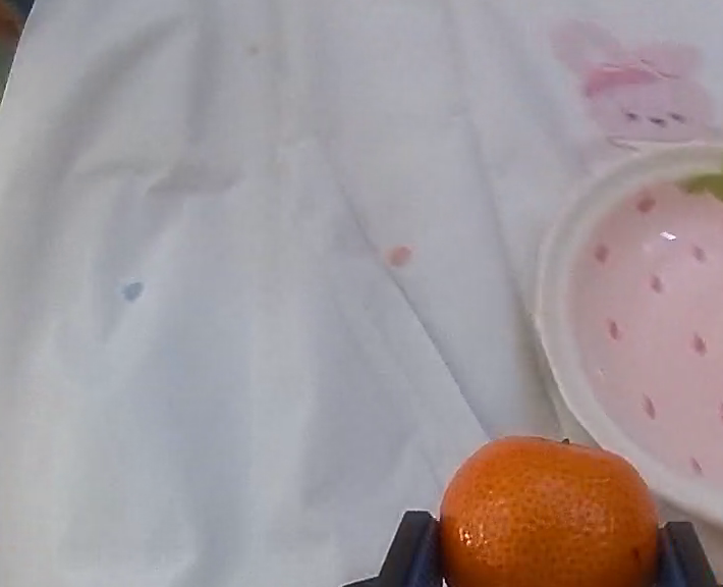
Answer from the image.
### How much distance separates the camera from the spot at pixel 58,29 (cm)? Roughly is fine.
approximately 32 cm

### How long would a straight line from the spot at pixel 319,219 to the spot at pixel 382,297 be (cm)? Roughly is fine.
approximately 6 cm

### What's the straight distance from the spot at pixel 101,53 over to the spot at pixel 62,495 (cm)? Roughly is fine.
approximately 24 cm

